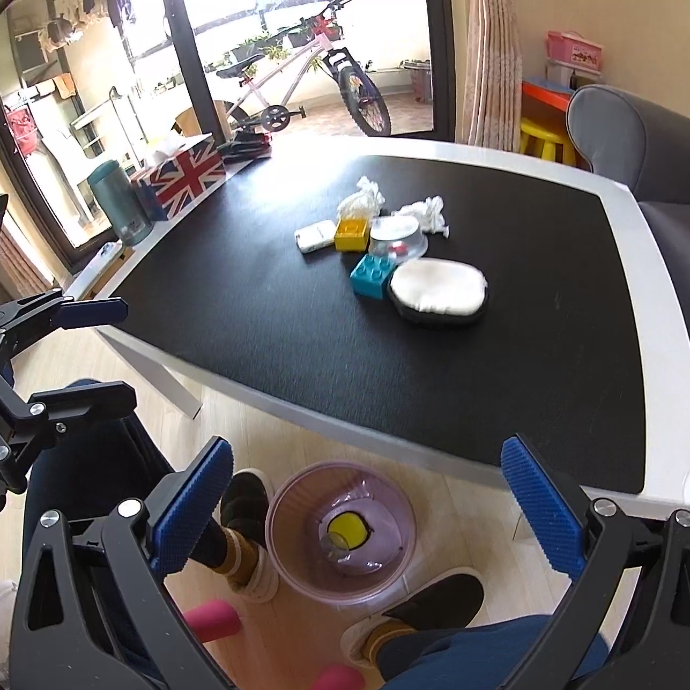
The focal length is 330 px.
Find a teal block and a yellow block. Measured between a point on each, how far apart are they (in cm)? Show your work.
Teal block: at (371, 275), depth ≈ 28.4 cm
Yellow block: at (351, 234), depth ≈ 32.7 cm
Gap across the image ≈ 5.7 cm
Depth gap = 32.7 − 28.4 = 4.3 cm
Distance = √(gap across the image² + depth gap²) = √(5.7² + 4.3²) = 7.1 cm
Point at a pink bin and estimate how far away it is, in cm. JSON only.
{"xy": [341, 531], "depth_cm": 54.7}
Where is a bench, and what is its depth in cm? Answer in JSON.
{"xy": [312, 332], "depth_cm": 28.3}
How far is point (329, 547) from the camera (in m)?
0.533
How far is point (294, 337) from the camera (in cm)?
28.2
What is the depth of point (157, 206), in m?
0.451
